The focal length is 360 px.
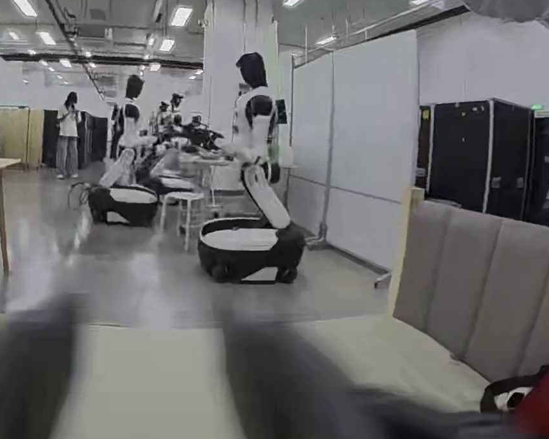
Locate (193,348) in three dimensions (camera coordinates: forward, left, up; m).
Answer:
(0.838, 0.175, -0.314)

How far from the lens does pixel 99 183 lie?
3.43 m

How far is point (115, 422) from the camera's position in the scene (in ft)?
1.77

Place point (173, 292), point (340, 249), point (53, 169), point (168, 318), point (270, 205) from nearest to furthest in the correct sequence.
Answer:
point (168, 318)
point (173, 292)
point (270, 205)
point (340, 249)
point (53, 169)

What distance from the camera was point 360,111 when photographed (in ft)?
9.66

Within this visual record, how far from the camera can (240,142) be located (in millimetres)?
2255

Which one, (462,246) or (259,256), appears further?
(259,256)

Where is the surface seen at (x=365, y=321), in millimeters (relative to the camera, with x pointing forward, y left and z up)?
(1065, -278, -301)

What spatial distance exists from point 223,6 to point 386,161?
4314mm

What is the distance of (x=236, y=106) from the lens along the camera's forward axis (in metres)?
2.42

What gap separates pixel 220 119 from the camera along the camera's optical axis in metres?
5.65

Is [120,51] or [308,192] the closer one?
[308,192]

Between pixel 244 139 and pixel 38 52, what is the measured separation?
7.08m

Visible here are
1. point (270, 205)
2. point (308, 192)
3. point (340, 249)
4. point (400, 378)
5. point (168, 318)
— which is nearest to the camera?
point (400, 378)

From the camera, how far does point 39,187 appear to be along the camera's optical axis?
488.2 cm

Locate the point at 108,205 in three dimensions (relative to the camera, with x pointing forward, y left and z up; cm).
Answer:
(330.9, 160.9, 11.1)

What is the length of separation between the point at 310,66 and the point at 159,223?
2.30 metres

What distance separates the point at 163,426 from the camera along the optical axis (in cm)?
56.2

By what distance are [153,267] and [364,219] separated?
5.546 feet

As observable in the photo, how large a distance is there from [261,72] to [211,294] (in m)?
1.50

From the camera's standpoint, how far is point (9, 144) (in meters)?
5.95

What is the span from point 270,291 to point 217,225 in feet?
2.09

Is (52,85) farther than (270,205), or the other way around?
(52,85)
